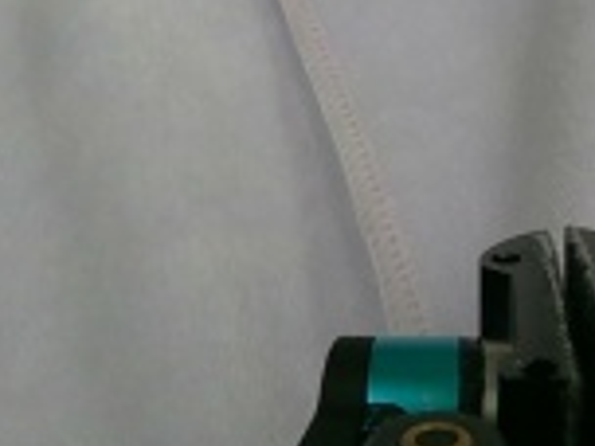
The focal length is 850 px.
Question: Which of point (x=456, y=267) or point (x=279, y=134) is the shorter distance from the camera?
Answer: point (x=456, y=267)

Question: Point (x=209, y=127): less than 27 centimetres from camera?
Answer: yep

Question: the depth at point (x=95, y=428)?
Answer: 14.9 centimetres

